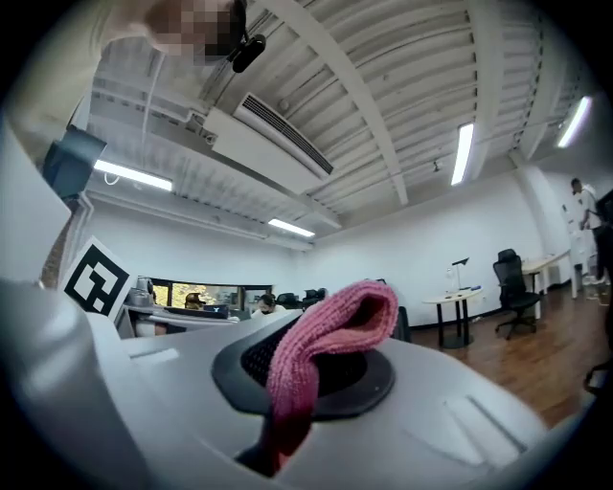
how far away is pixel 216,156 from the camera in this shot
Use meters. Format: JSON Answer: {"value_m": 1.38}
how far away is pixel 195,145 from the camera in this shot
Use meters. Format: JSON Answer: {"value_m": 1.18}
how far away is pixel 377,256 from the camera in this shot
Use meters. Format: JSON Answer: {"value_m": 3.01}
